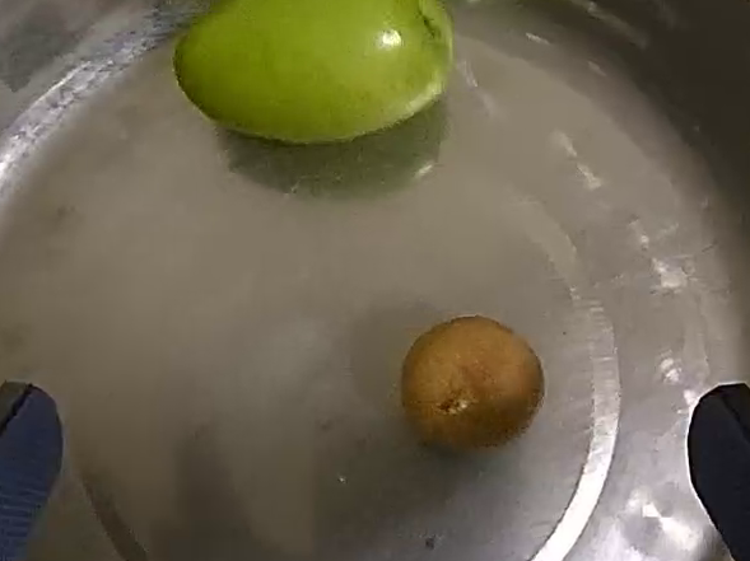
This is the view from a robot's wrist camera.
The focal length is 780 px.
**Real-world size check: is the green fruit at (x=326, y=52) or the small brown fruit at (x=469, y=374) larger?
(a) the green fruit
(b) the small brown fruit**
a

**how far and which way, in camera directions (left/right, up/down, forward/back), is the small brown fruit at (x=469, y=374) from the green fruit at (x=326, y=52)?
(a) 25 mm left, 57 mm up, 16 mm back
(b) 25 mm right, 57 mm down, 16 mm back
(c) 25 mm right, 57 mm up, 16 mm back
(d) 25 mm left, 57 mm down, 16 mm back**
b

